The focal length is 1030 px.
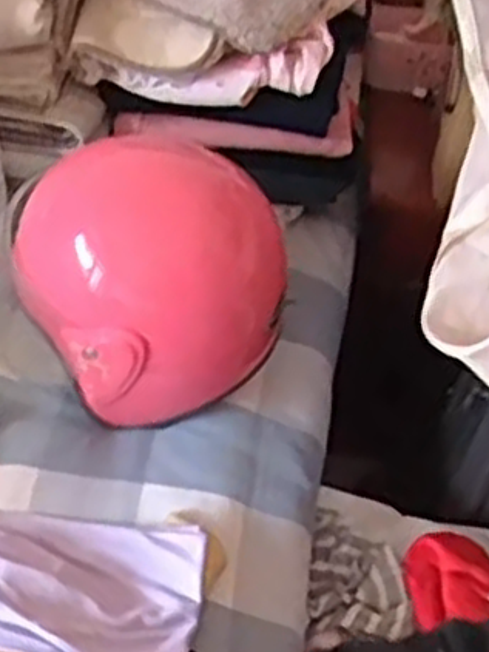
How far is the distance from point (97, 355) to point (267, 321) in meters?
0.17

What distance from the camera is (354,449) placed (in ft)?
4.61

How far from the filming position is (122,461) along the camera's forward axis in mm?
971

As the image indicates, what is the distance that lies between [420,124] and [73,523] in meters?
0.74

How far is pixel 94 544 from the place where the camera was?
0.89 meters

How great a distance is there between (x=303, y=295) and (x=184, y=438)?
8.76 inches

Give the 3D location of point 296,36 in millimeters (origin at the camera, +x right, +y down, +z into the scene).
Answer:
(54, -306, 1093)

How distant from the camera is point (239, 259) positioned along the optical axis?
94.2 cm

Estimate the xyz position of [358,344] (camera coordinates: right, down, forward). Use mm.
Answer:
(145, 24, 1336)

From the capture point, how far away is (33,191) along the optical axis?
94.3 centimetres

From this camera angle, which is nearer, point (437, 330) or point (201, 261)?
point (437, 330)

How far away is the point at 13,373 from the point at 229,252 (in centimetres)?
26.0

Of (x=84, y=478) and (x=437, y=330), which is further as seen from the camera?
(x=84, y=478)

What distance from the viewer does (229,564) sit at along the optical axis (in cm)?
89.8

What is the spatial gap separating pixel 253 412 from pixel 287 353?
0.09m

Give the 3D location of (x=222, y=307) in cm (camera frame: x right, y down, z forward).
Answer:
(-2.1, -1.7, 95.2)

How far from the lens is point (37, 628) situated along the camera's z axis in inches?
30.53

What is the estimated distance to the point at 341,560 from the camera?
1011mm

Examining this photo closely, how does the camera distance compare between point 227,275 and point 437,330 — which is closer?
point 437,330

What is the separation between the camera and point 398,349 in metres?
1.31

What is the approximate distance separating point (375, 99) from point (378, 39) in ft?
0.25
